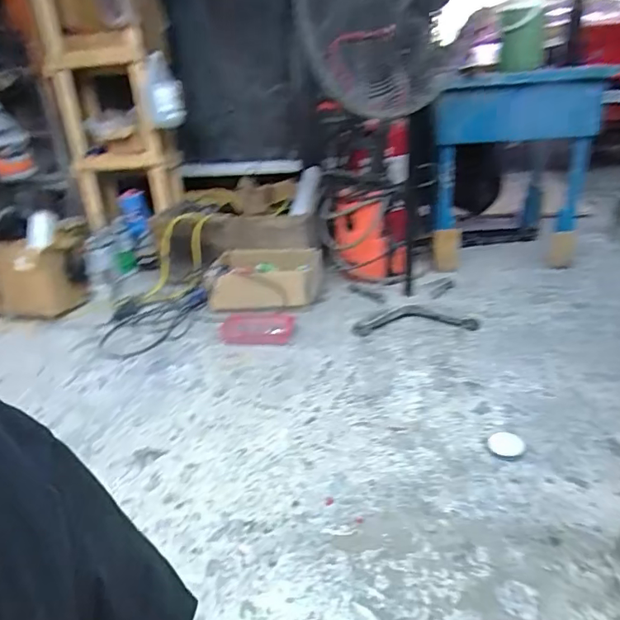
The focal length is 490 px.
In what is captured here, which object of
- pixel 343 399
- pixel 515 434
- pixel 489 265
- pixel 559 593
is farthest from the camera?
pixel 489 265

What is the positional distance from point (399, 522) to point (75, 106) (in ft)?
6.521

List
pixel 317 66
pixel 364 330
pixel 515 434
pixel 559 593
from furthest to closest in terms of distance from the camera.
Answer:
pixel 317 66 > pixel 364 330 > pixel 515 434 > pixel 559 593

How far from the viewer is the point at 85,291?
1.792 metres

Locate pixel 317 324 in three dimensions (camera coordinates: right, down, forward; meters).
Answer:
(0.025, 0.050, 1.626)

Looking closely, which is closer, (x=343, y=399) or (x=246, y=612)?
(x=246, y=612)

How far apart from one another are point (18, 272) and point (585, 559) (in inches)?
71.28

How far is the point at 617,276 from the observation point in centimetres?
170.5

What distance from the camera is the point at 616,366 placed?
1255 mm

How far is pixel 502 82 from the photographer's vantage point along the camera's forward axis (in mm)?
1533

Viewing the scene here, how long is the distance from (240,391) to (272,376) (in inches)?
4.21

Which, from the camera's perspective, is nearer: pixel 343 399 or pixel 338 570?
pixel 338 570

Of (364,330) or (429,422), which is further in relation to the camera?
(364,330)

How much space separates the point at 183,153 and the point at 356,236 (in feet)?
3.332

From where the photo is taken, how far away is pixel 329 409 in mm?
1211

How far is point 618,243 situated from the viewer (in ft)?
6.398

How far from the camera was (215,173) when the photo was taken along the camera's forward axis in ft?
7.765

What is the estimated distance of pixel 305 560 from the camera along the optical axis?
2.783ft

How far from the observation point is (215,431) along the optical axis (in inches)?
45.76

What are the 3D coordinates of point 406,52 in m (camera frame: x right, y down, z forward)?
(0.262, -0.699, 1.324)

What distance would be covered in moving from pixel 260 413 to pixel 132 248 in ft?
4.191

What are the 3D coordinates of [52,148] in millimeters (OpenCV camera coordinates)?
(-1115, -700, 2127)

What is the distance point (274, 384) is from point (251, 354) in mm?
182
